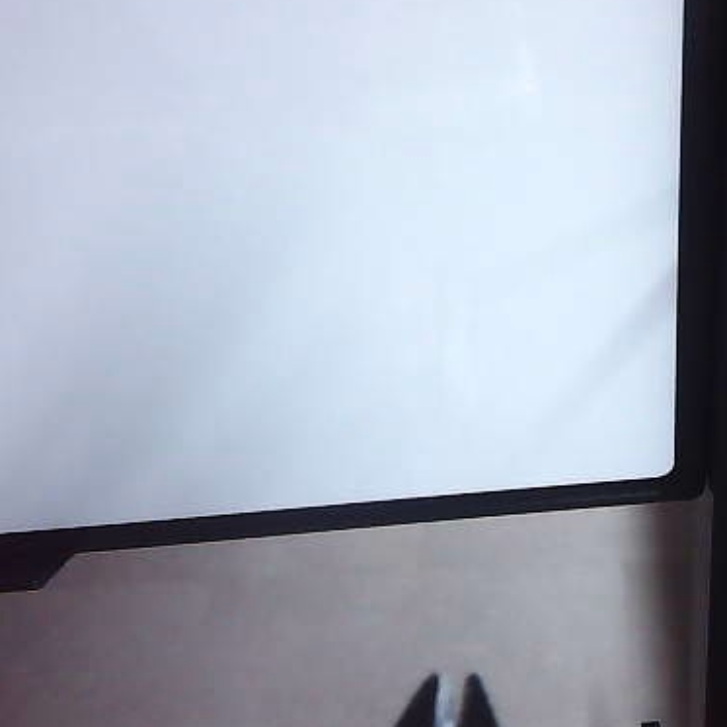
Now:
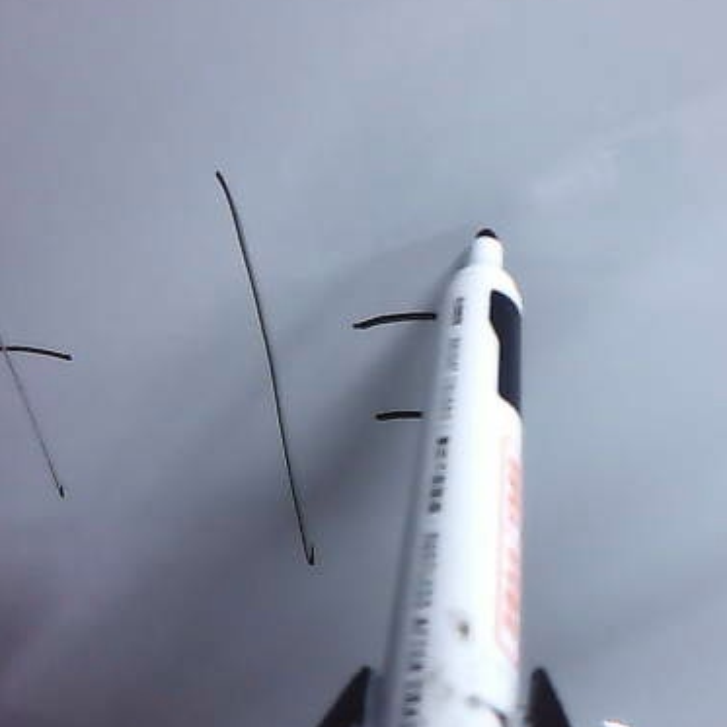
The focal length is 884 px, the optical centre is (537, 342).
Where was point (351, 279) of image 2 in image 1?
out of view
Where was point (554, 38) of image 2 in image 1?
out of view
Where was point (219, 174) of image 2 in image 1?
out of view
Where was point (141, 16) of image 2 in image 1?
out of view
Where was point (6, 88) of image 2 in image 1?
out of view
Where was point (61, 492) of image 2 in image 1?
out of view
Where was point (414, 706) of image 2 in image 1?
moved
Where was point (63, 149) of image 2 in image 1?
out of view
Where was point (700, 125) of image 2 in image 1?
out of view
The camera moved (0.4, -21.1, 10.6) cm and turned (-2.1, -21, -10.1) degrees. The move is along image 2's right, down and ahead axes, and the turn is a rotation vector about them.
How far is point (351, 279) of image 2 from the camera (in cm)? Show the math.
In image 1: out of view, so can't triangulate
Depth by eye ≈ 20.8 cm
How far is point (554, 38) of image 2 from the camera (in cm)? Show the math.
In image 1: out of view, so can't triangulate
Depth by eye ≈ 16.1 cm
